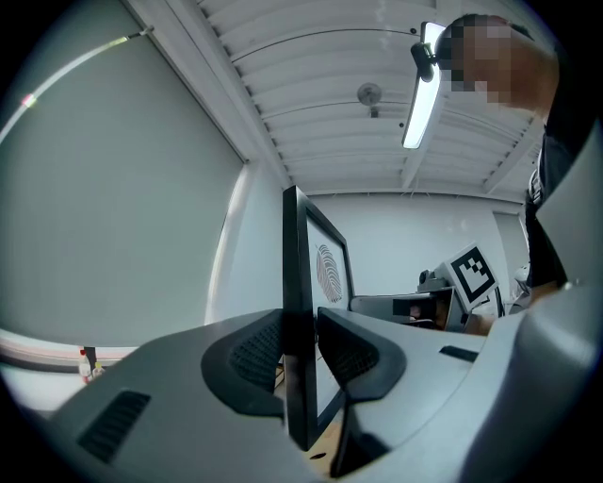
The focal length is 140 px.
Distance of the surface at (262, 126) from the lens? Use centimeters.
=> 155.9cm
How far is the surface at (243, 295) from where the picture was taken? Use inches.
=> 55.3in
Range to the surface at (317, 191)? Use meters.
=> 2.605m
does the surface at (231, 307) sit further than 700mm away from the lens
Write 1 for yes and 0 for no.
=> 1
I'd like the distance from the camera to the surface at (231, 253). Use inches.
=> 51.9in
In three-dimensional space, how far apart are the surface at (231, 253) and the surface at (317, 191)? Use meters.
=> 1.919m
